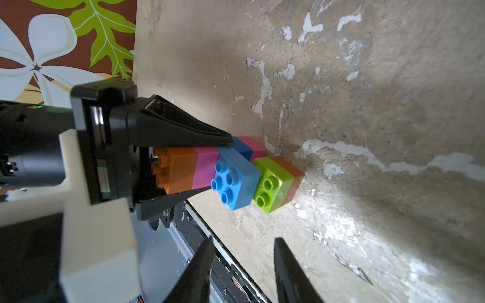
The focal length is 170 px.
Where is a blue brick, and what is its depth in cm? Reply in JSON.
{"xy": [236, 178], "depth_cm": 12.7}
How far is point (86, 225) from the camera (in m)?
0.062
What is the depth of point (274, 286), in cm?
18.3
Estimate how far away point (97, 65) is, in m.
0.485
